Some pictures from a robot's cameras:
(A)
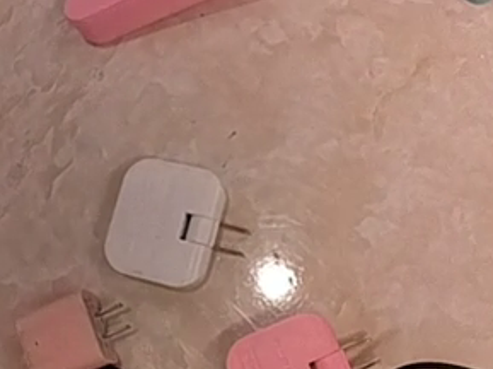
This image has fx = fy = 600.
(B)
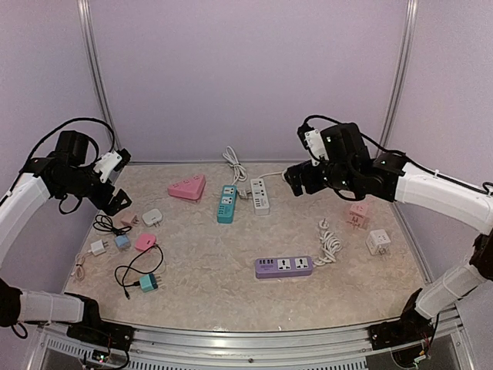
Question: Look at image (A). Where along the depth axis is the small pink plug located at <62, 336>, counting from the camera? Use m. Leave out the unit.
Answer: 0.311

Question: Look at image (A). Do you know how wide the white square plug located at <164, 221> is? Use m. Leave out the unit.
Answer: 0.059

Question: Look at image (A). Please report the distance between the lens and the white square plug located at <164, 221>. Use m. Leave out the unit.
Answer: 0.322

